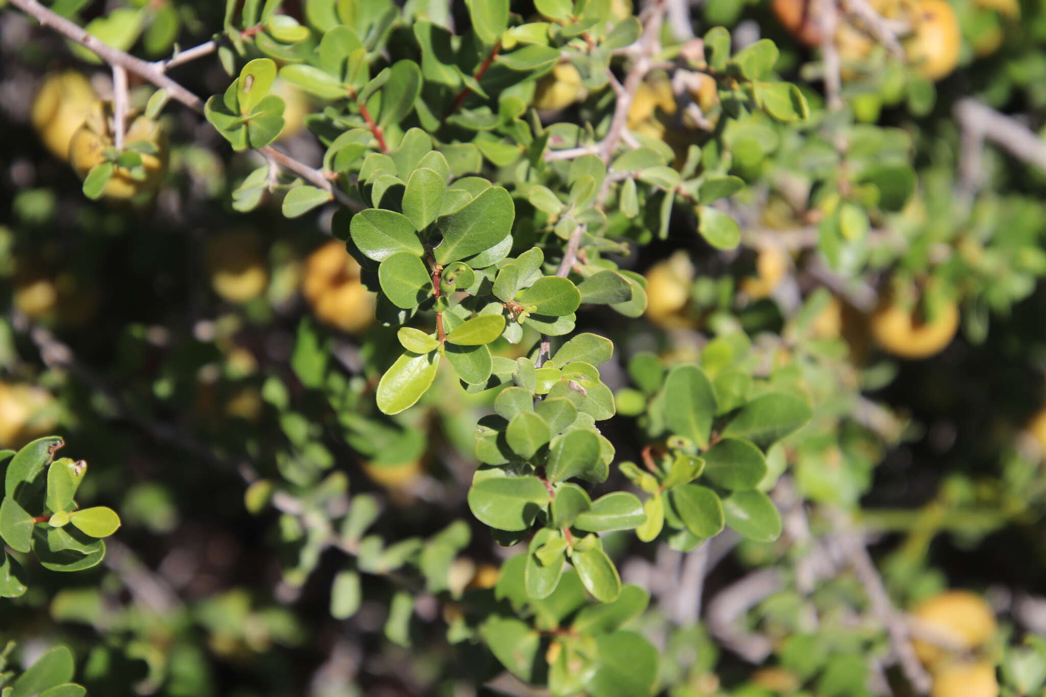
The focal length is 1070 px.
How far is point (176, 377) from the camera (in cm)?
41.9
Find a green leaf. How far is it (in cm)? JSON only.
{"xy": [769, 419], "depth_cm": 33.5}
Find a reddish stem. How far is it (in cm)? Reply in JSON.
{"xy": [476, 77], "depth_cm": 33.2}
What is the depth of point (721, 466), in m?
0.329
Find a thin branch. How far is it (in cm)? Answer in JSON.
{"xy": [119, 105], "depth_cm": 32.9}
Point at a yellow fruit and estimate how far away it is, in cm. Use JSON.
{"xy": [102, 140], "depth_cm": 35.9}
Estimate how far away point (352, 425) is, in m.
0.397
